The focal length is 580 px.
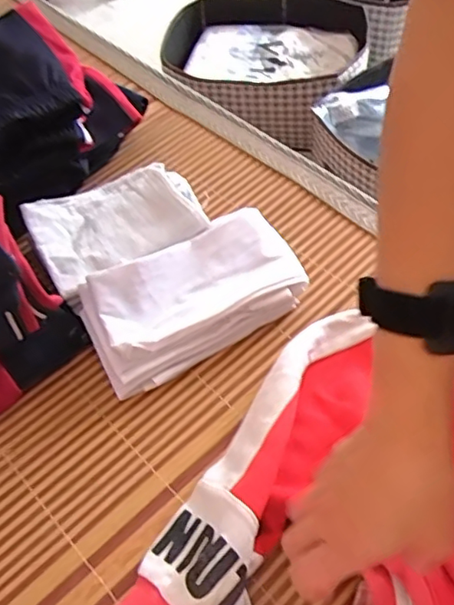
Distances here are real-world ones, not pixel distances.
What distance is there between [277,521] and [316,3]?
4.330 feet

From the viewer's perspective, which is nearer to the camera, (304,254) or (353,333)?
(353,333)

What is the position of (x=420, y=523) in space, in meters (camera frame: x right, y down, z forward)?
(0.098, 0.112, 0.289)

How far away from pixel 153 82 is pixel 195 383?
15.80 inches

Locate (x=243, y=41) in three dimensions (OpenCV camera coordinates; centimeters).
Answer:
(3.9, -61.8, 139.0)

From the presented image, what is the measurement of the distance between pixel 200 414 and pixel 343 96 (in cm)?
86.6

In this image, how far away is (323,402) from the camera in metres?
0.44

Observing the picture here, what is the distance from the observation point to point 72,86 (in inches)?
21.12

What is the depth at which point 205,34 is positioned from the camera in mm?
1412

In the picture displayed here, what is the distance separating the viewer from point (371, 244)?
52.8 cm

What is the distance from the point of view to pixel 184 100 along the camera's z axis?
678 mm

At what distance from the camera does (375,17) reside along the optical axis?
1.32 meters

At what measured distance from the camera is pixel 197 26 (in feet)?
4.59

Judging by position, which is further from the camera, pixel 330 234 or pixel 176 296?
pixel 330 234

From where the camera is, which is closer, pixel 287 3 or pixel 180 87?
pixel 180 87

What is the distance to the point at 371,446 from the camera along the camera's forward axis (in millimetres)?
298

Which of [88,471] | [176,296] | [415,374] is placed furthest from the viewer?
[176,296]

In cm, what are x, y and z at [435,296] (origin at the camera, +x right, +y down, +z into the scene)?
(9.5, -0.3, 26.2)

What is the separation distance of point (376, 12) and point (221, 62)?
365 millimetres

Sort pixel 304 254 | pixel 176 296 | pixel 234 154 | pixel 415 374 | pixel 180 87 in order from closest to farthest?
pixel 415 374
pixel 176 296
pixel 304 254
pixel 234 154
pixel 180 87

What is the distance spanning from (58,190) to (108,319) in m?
0.16

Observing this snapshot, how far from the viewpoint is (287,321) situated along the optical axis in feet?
1.61

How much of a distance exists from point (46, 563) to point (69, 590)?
0.03 metres
